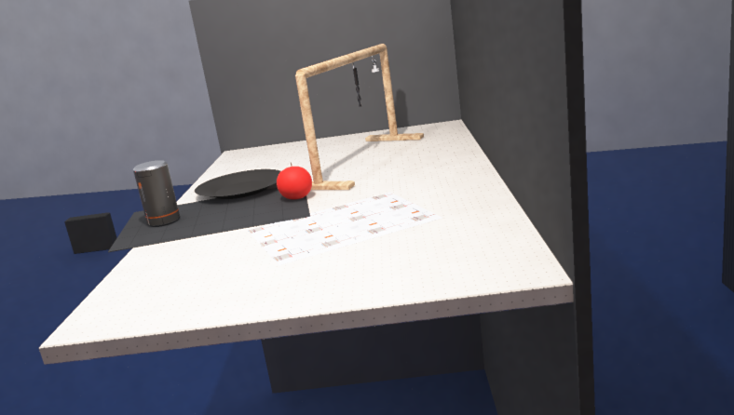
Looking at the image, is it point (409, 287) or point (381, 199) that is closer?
point (409, 287)

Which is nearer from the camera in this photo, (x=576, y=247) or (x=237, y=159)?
(x=576, y=247)

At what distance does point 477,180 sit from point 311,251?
0.415m

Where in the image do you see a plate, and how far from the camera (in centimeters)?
[238, 184], 151.9 centimeters

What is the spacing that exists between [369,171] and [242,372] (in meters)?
1.189

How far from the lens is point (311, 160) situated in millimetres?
1385

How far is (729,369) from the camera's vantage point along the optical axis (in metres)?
1.981

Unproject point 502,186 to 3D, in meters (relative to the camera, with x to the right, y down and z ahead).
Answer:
(0.259, -0.040, 1.251)

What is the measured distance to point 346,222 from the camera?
3.854 feet

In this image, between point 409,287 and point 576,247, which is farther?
point 409,287

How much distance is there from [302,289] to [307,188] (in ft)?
1.432

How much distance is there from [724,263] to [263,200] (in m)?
1.905

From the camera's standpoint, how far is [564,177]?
2.650ft

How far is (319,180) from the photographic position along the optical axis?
1.398m

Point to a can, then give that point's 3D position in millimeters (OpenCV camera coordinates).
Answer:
(156, 193), at (-411, -28, 1281)

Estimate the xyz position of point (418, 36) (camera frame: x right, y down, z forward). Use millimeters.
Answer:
(145, -479, 1833)

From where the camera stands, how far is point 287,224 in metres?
1.211

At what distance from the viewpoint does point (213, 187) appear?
1.505 m

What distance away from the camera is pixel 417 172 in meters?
1.427
